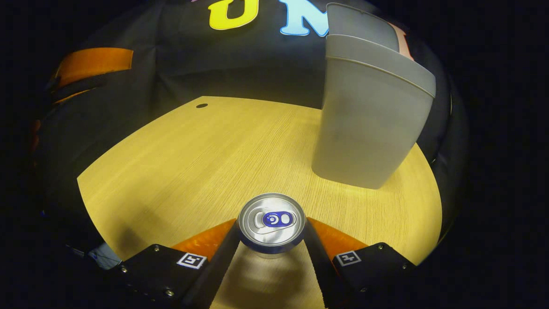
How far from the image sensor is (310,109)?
53.6 centimetres

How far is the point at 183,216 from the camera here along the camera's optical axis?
201 millimetres

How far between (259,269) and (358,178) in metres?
0.242

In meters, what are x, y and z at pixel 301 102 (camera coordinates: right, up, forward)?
(0.116, 0.252, 0.596)

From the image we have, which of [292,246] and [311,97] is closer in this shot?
[292,246]

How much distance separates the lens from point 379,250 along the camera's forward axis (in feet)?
0.189

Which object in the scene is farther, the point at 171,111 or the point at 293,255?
the point at 171,111

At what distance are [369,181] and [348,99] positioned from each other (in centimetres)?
18.3

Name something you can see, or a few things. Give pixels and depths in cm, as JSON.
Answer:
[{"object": "can", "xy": [271, 221], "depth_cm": 11.9}, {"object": "bin", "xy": [369, 121], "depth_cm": 17.1}, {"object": "bench", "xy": [172, 163], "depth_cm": 29.7}]

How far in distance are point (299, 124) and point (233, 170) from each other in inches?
10.20

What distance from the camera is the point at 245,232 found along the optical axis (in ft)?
0.362

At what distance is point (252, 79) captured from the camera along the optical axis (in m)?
0.582

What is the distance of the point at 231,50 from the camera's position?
495 millimetres

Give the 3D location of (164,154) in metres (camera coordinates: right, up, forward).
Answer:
(-0.290, 0.001, 0.320)

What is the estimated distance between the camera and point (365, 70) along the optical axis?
0.416ft

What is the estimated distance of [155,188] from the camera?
23.6 centimetres

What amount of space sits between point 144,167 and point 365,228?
0.514m

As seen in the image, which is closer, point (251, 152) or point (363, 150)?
point (363, 150)
